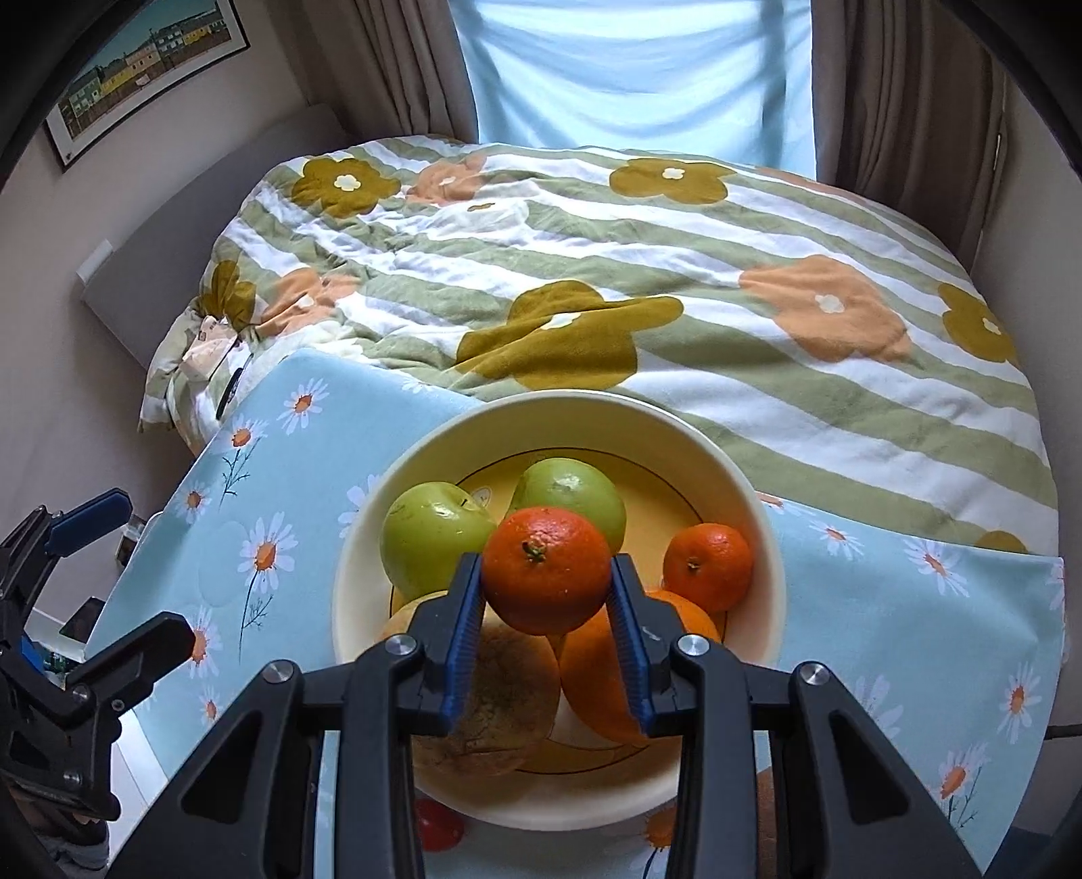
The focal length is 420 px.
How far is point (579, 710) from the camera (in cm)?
12.9
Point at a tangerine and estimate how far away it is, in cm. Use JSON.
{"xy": [546, 562], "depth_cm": 10.3}
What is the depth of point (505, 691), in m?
0.116
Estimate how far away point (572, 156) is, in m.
0.817
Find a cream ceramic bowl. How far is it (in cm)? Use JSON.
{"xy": [592, 782], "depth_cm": 13.1}
